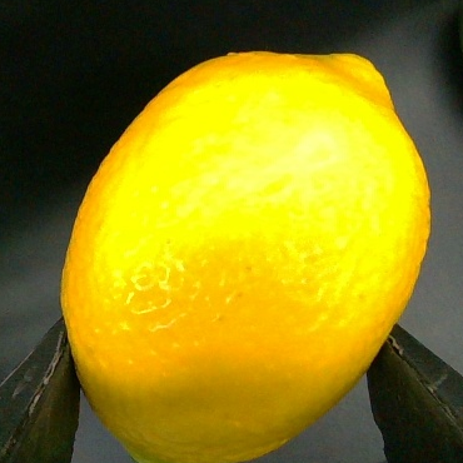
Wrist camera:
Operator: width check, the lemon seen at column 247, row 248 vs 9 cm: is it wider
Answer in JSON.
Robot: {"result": false}
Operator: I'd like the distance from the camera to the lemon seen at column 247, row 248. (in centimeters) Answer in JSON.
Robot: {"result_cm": 7.0}
